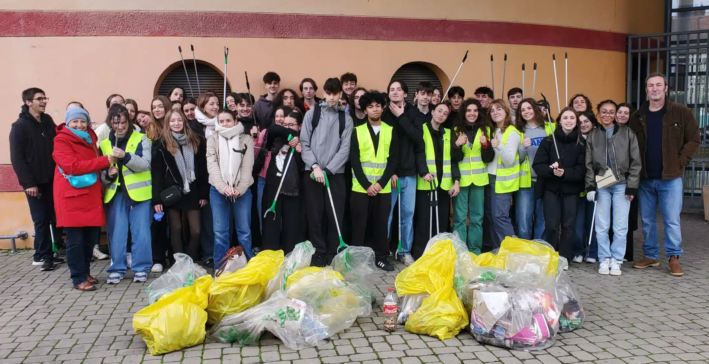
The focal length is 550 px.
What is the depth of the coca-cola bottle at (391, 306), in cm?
422.3
